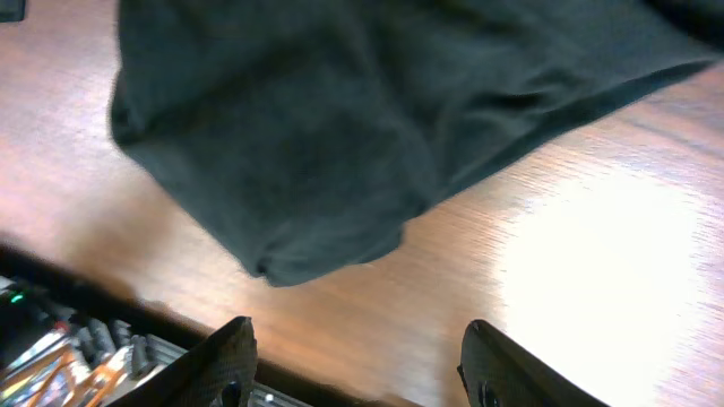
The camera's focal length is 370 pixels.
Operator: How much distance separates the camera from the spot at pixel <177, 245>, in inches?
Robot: 12.3 inches
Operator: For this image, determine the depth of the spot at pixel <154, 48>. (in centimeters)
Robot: 19.8 centimeters
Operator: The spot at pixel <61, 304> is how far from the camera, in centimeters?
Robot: 39.2 centimeters
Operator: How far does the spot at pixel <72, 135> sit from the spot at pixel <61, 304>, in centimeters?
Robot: 22.2 centimeters
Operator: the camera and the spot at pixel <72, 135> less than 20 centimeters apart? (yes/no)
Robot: no
